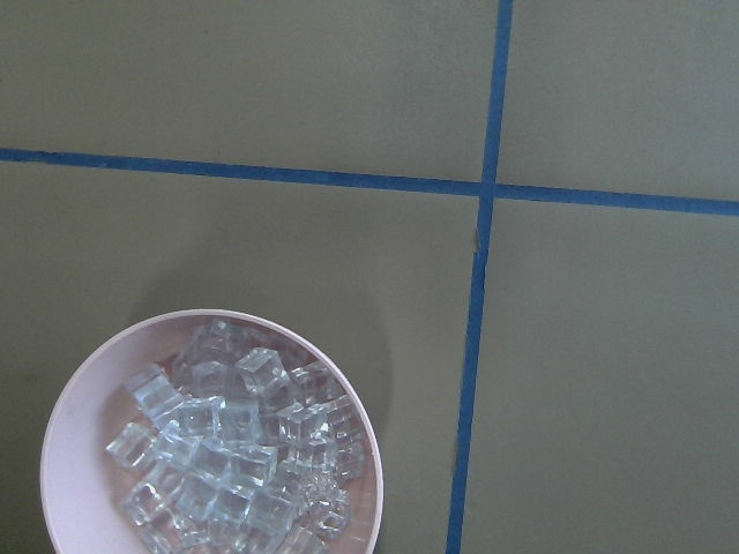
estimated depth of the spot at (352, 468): 345 millimeters
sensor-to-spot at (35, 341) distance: 416 millimeters
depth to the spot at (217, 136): 403 millimeters
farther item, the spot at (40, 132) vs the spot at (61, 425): the spot at (40, 132)
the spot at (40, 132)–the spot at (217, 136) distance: 143 millimeters
